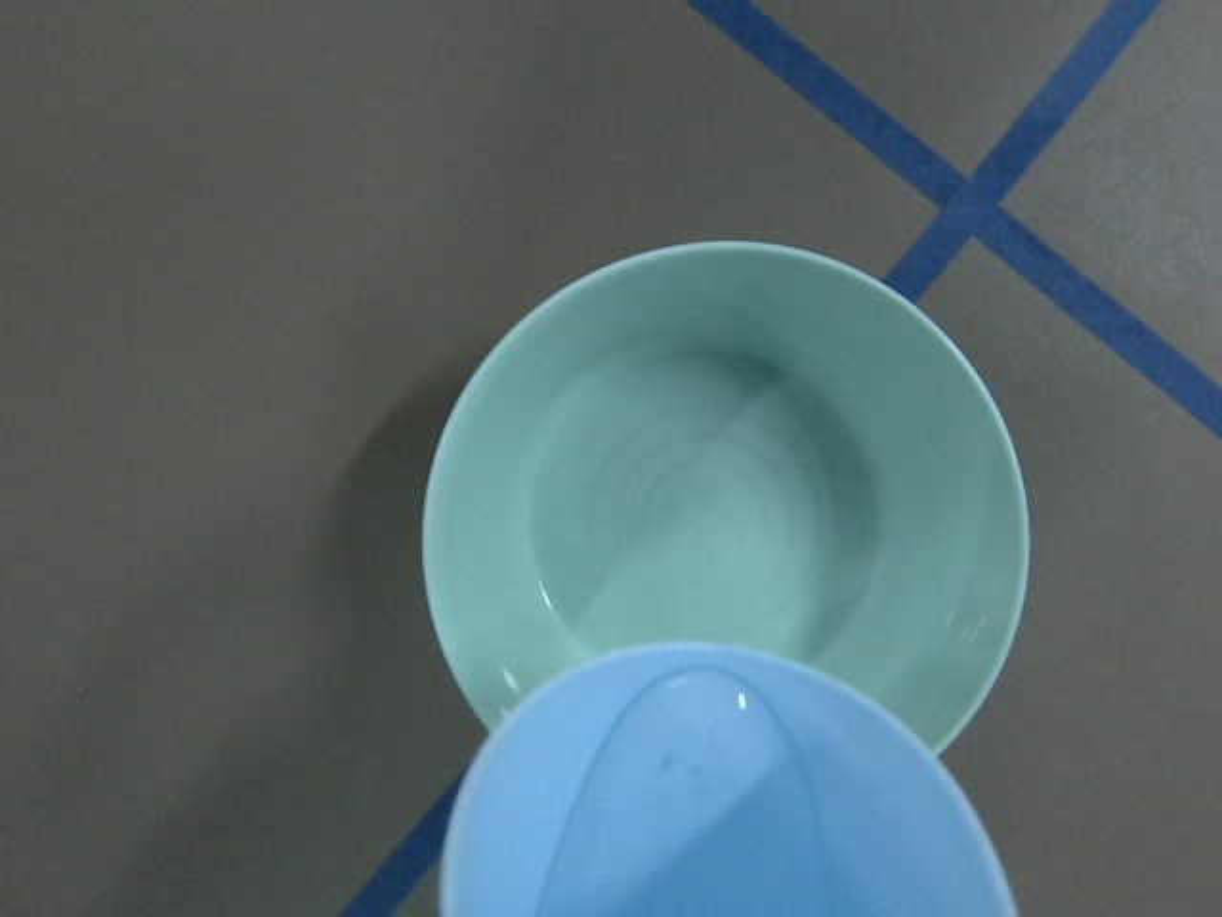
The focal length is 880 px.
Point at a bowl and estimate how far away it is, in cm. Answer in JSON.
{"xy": [728, 444], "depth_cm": 21.1}
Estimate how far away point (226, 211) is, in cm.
21.8
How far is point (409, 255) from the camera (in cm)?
21.7
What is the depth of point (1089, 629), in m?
0.214
